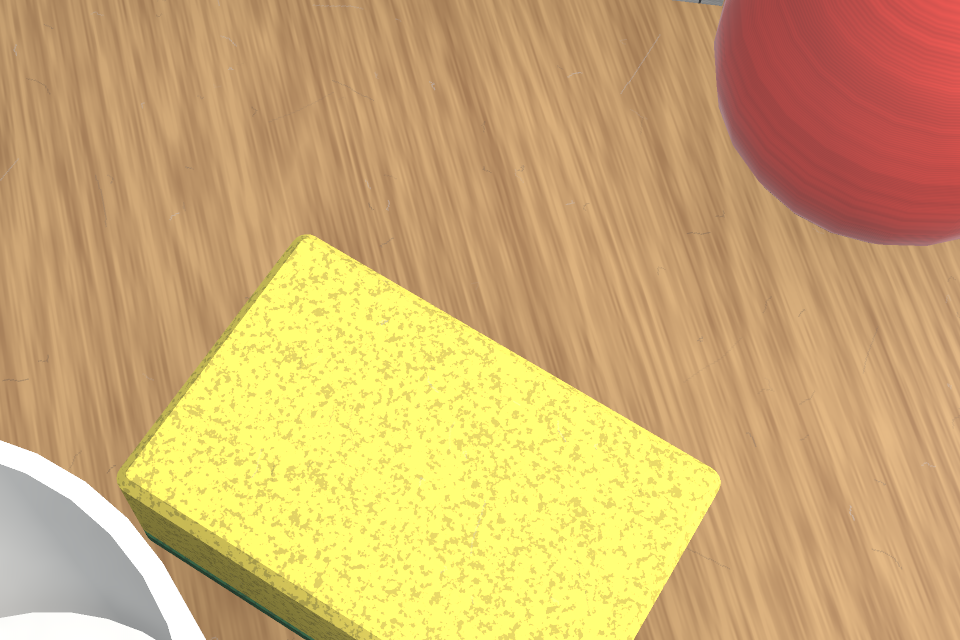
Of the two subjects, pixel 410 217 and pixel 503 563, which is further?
pixel 410 217

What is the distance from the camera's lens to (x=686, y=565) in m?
0.30

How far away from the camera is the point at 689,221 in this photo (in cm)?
33.6

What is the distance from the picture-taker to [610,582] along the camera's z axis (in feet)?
0.86

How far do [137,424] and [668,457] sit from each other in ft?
0.37

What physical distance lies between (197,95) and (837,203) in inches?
5.81

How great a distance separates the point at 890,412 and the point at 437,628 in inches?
4.68

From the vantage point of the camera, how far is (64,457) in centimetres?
30.6

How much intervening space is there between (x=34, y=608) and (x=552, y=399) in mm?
108

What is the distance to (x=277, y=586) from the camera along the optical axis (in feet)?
0.86

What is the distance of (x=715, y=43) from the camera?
31.6 cm

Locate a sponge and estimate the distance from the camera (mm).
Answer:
(407, 474), 270 mm

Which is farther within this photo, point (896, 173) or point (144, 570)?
point (896, 173)

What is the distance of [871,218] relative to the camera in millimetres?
298

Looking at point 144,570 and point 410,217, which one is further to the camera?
point 410,217

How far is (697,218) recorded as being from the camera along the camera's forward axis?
336 millimetres

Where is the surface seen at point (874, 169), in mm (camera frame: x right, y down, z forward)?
(76, -29, 286)

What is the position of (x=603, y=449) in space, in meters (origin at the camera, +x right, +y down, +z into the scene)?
(0.023, 0.024, 0.274)
